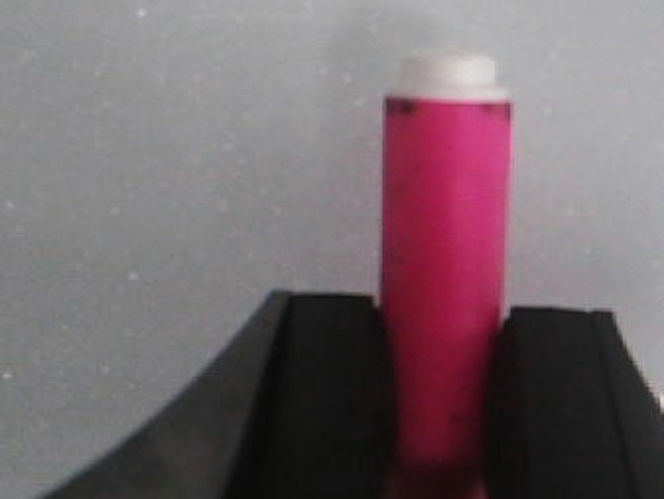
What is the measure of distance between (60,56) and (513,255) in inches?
2.87

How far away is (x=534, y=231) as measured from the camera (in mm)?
146

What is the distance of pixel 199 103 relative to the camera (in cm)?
14.5

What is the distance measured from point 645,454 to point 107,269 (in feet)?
0.290

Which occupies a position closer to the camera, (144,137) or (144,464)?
(144,464)

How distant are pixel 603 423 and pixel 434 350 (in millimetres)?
23

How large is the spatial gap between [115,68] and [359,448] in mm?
77

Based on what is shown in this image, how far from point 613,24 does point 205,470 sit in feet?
0.305

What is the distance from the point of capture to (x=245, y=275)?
149mm

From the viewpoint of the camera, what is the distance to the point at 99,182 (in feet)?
0.483

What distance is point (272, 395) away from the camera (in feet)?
0.327

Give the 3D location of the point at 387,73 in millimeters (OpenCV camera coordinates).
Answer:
(8, -26, 143)

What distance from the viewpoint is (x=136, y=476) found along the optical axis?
0.083m

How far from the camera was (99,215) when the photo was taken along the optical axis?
0.148 metres

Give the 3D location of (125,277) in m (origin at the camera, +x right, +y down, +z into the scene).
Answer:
(-0.030, 0.004, 0.150)

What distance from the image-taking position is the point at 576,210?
145 mm

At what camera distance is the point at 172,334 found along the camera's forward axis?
15.1 cm

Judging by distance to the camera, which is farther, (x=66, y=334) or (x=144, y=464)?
(x=66, y=334)

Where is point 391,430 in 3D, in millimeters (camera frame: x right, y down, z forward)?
(7, 20, 109)

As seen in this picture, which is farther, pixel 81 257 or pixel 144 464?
pixel 81 257

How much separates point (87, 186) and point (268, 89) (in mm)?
30
